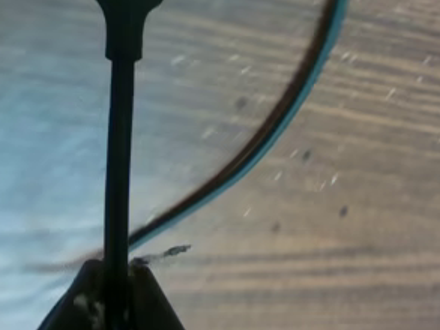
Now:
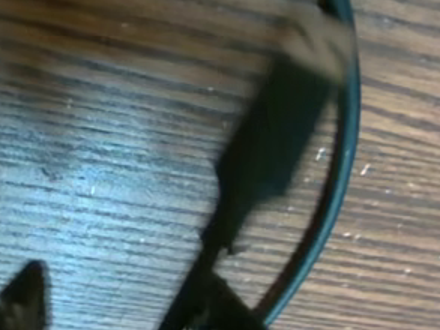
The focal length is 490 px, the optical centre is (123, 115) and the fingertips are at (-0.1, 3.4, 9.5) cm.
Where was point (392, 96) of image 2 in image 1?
out of view
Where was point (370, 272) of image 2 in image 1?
[362, 93]
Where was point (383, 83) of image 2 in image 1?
out of view
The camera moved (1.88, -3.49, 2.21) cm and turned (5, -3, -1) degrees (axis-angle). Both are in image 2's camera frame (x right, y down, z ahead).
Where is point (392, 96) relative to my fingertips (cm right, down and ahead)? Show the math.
Match in image 1: out of view, so can't triangulate
Estimated depth ≈ 10.8 cm
Right of the camera = (x - centre x) * depth / focal length = (392 - 123) * 10.8 / 490 = 5.9 cm
Down from the camera = (y - centre y) * depth / focal length = (96 - 115) * 10.8 / 490 = -0.4 cm
Offset = (right, down, depth) - fingertips = (5.9, -0.4, 10.8) - (-0.1, 3.4, 9.5) = (6.0, -3.8, 1.3) cm
Is that point where the fingertips would close? no
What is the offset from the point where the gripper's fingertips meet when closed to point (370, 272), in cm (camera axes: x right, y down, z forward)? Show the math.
Match in image 1: (362, 93)
Lens distortion: small
Corrected for the turn = (362, 93) rotated by (-5, 3, 1) degrees = (395, 140)
Parallax in y = 140 - 272 = -132 px
Pixels from centre = 140 - 115 = 25 px
Depth = (focal length * move down - pixels from centre * move ahead) / parallax = (490 * (-3.49) - 25 * 2.21) / (-132) = (-1710.1 - 55.25) / (-132) = -1765.35 / (-132) = 13.4 cm
Right of the camera = (x - centre x) * depth / focal length = (370 - 123) * 13.4 / 490 = 6.8 cm
Down from the camera = (y - centre y) * depth / focal length = (272 - 115) * 13.4 / 490 = 4.3 cm
Offset = (right, down, depth) - fingertips = (6.8, 4.3, 13.4) - (-0.1, 3.4, 9.5) = (6.9, 0.9, 3.9) cm
Is that point where the fingertips would close? no
